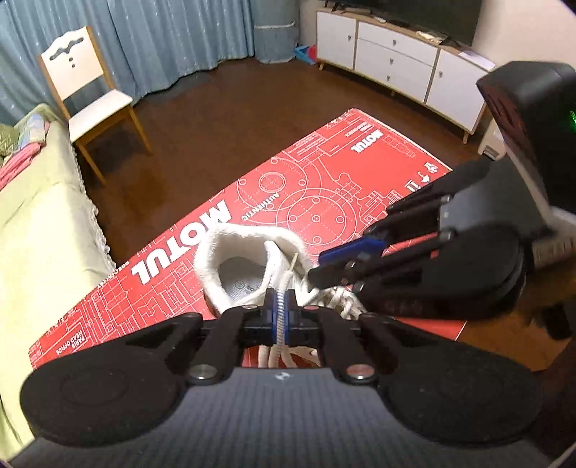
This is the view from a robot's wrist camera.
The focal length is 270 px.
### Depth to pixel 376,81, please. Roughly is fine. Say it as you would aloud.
Five feet.

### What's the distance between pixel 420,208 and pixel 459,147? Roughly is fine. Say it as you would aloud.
Six feet.

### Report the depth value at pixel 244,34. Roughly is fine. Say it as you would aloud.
Seven feet.

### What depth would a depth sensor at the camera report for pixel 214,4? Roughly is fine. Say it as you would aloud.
Five feet.

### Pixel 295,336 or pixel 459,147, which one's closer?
Pixel 295,336.

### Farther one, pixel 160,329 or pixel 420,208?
Pixel 420,208.

